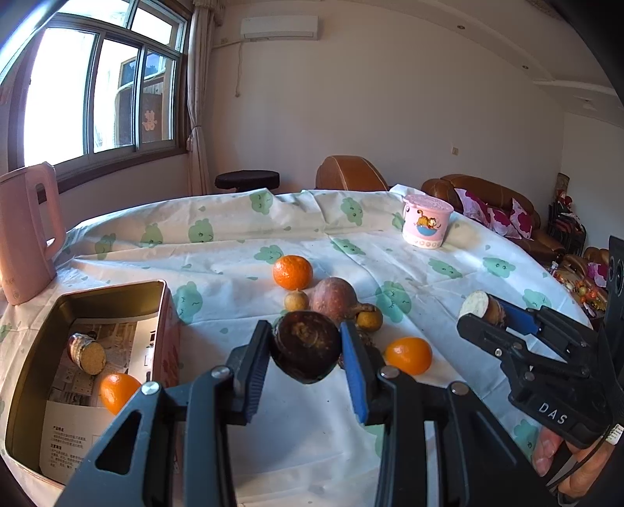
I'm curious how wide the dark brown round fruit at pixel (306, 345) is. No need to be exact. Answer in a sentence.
For the dark brown round fruit at pixel (306, 345), the width is 3 cm.
